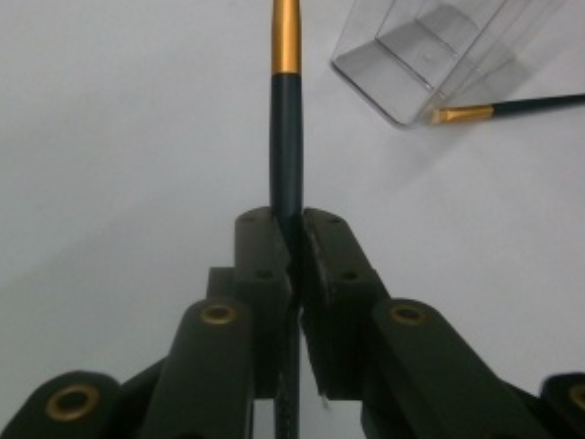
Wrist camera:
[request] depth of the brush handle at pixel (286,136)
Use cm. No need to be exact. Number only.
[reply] 9
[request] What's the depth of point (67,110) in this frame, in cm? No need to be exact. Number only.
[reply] 19
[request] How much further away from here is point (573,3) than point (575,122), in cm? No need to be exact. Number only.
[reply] 8
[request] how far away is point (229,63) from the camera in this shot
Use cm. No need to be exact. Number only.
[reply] 23
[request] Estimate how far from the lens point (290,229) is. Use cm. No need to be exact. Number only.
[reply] 9
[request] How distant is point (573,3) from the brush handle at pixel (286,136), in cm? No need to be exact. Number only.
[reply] 37
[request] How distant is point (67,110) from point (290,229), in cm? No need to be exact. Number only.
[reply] 15
